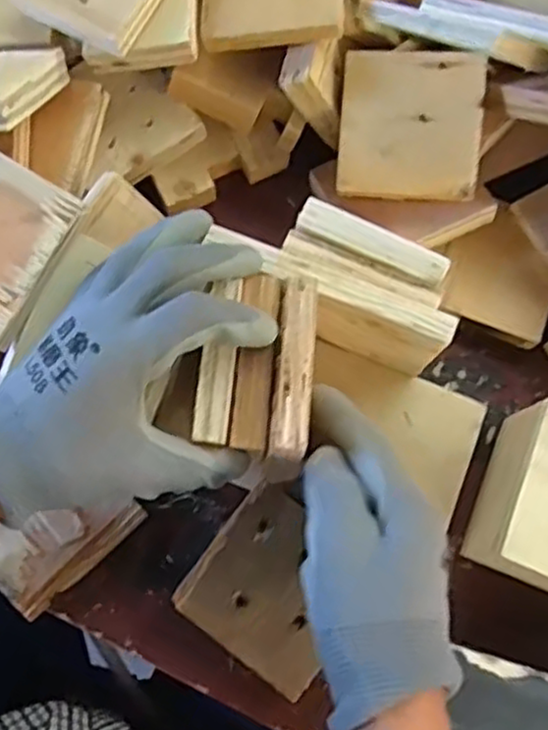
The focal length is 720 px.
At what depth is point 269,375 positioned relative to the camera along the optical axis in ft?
1.214

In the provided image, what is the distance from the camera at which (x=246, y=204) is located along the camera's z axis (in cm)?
50.7

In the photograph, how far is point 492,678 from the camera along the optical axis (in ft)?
1.308

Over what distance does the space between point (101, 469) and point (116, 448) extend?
0.012 meters

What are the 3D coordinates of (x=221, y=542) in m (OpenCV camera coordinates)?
(-0.031, 0.102, 0.418)

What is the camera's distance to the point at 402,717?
30.7 centimetres

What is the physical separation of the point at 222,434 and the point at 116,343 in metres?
0.071

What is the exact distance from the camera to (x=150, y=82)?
47.0cm

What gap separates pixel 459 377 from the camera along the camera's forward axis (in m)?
0.475

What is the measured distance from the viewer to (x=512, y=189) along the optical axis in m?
0.485

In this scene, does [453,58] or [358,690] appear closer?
[358,690]

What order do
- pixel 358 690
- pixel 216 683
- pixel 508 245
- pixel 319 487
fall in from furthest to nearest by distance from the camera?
pixel 508 245
pixel 216 683
pixel 319 487
pixel 358 690

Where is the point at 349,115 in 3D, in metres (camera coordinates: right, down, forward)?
(0.046, -0.154, 0.449)

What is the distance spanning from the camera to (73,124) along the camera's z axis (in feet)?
1.460

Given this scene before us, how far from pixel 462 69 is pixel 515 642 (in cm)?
34.5

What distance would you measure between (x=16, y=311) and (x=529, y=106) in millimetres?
319

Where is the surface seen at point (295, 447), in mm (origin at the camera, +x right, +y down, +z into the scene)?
(10, 39, 345)

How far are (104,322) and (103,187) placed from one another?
0.412 feet

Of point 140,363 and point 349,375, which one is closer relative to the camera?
point 140,363

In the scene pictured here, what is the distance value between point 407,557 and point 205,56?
0.319 m

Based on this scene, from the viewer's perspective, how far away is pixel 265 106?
1.581 feet

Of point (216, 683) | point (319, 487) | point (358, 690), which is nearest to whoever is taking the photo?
point (358, 690)

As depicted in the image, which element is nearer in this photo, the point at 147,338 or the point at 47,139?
the point at 147,338
